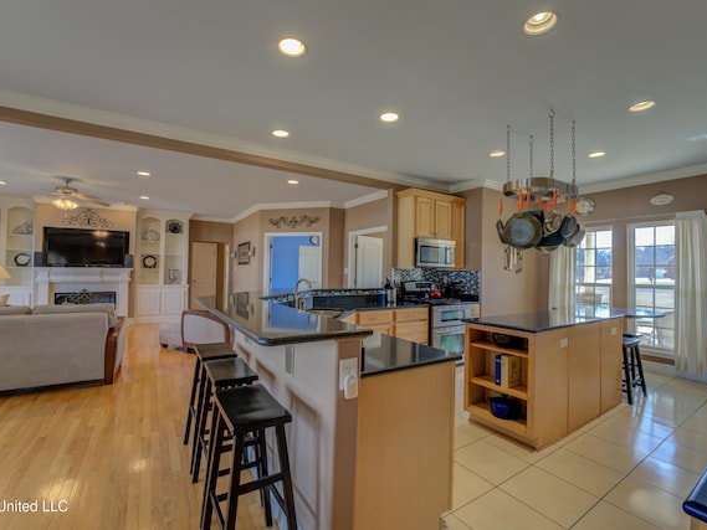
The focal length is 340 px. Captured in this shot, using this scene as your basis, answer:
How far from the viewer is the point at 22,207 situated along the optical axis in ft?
22.7

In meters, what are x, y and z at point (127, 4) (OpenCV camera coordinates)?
(-1.09, -1.26, 1.67)

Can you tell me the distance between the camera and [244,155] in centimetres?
348

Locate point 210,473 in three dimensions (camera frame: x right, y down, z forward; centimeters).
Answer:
(-66, 97, 160)

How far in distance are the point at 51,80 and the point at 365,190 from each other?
3898mm

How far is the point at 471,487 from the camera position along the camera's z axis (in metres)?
2.07

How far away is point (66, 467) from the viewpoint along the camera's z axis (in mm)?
2205

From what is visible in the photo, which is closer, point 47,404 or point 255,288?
point 47,404

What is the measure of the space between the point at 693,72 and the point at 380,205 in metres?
3.91

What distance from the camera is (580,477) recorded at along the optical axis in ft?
7.12

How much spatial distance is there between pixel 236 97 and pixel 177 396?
284 cm

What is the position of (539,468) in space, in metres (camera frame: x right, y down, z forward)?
(1.25, 1.36, 2.26)

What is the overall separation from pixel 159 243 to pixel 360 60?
749 centimetres

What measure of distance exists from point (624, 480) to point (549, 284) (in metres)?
3.49

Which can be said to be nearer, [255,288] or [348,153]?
[348,153]

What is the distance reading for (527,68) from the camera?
2.12 metres

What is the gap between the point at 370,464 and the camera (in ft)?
4.80

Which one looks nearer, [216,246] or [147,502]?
[147,502]

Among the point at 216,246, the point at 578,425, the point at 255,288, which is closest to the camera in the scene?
the point at 578,425

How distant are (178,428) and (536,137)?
13.3 feet

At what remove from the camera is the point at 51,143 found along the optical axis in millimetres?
3671

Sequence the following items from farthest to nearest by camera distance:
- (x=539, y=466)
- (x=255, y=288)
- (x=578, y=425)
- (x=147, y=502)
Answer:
(x=255, y=288), (x=578, y=425), (x=539, y=466), (x=147, y=502)

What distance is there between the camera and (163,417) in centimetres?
294
